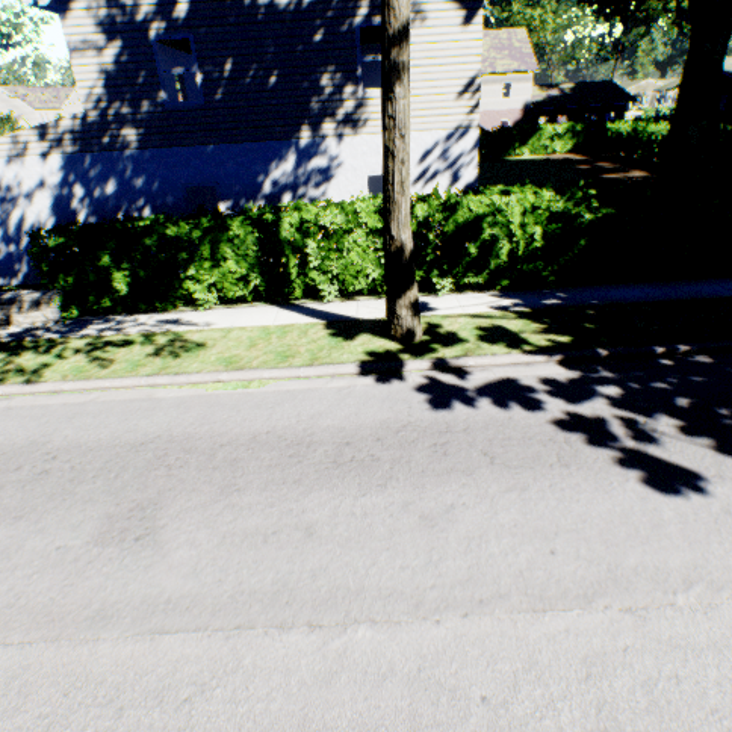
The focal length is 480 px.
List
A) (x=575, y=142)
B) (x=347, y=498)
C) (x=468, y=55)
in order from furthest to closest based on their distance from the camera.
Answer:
(x=575, y=142), (x=468, y=55), (x=347, y=498)

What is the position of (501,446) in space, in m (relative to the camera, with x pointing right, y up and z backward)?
(1.74, -1.01, -6.35)

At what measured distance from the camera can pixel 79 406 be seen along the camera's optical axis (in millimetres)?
7868

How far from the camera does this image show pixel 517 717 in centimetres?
372

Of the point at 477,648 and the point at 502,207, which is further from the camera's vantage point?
the point at 502,207

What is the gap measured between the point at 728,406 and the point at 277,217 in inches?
344

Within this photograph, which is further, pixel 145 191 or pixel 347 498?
pixel 145 191

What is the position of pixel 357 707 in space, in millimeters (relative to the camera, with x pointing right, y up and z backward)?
(-61, -2505, -3842)

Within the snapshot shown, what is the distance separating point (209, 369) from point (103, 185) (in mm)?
7934

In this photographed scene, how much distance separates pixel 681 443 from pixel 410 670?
14.6ft

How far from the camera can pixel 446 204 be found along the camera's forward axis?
10.4 metres

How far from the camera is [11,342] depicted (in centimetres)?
1002

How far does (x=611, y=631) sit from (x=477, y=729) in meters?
1.41

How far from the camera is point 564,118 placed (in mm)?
53066

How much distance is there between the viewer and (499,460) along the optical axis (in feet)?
20.1

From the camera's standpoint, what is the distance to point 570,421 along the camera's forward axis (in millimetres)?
6747

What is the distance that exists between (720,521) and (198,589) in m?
5.25

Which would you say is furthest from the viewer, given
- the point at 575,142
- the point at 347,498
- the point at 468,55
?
the point at 575,142

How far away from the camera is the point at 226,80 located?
11.6 metres

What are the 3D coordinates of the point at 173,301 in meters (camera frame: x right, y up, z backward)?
(-4.40, 1.50, -10.95)

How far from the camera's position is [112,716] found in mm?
3885

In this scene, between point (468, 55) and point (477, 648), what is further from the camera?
point (468, 55)

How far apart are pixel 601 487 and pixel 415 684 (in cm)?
302
